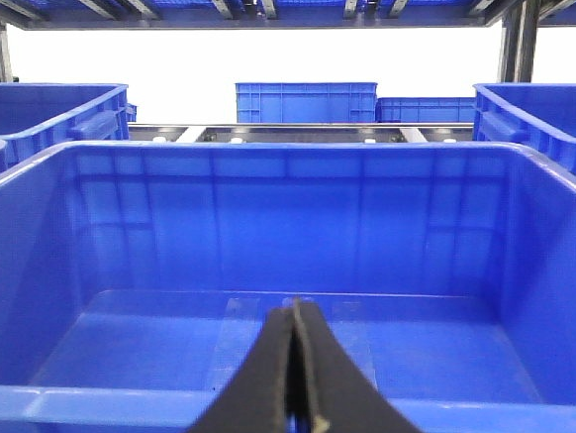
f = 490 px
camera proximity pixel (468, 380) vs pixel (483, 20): Pixel (468, 380)
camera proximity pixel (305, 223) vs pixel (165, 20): Pixel (305, 223)
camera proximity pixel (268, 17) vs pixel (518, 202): Pixel (518, 202)
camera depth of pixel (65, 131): 0.567 m
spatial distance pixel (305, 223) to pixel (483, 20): 1.949 m
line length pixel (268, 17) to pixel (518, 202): 1.842 m
